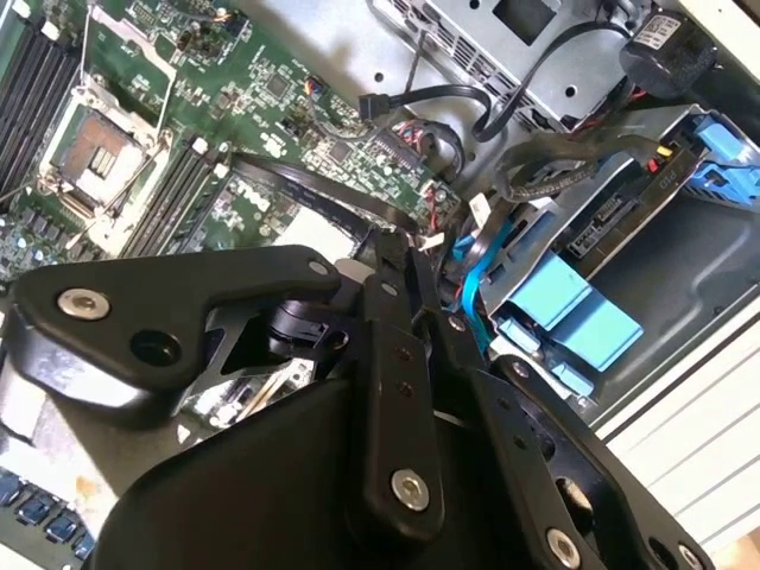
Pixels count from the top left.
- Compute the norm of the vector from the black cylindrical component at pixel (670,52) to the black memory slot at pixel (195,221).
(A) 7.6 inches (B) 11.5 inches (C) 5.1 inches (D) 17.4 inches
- B
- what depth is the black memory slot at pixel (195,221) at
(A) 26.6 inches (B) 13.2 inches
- B
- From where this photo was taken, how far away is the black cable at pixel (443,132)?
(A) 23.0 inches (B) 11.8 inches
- B
